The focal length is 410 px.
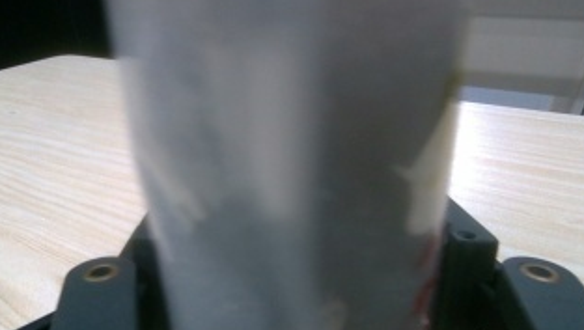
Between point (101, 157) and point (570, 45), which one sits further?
point (570, 45)

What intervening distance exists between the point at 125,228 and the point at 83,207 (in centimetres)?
4.0

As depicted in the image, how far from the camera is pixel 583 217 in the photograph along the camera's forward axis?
230 mm

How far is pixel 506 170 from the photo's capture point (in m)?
0.276

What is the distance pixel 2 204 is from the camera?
241 millimetres

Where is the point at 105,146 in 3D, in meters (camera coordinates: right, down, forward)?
(-0.149, -0.015, 0.313)

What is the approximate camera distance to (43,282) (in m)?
0.181

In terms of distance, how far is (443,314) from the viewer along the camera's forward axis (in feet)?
0.256

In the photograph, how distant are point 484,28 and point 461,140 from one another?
2.977 feet

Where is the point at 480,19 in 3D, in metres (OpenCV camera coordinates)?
(0.473, -0.368, 1.074)

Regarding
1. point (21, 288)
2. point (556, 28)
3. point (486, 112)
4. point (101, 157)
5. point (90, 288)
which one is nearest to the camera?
point (90, 288)

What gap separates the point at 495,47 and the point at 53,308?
1173mm

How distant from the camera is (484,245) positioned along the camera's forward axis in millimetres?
75

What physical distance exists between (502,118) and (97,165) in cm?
32.7

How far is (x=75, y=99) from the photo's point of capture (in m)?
0.415

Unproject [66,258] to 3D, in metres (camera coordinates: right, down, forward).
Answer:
(-0.115, 0.048, 0.196)

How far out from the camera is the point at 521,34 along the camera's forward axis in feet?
3.487

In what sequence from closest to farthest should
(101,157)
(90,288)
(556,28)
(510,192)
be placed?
(90,288) → (510,192) → (101,157) → (556,28)

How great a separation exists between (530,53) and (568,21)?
96 mm

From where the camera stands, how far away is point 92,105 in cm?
40.0

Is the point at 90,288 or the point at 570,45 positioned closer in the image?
the point at 90,288

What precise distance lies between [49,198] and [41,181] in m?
0.026

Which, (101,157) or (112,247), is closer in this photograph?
(112,247)
